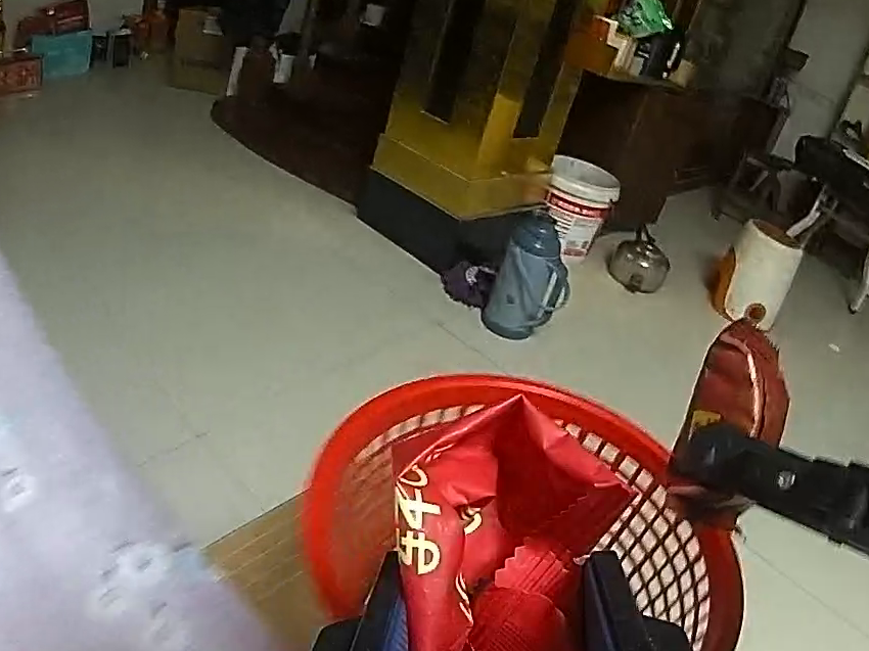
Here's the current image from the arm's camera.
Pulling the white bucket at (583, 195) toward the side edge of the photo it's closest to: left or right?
right

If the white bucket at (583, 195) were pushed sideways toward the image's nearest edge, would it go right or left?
right

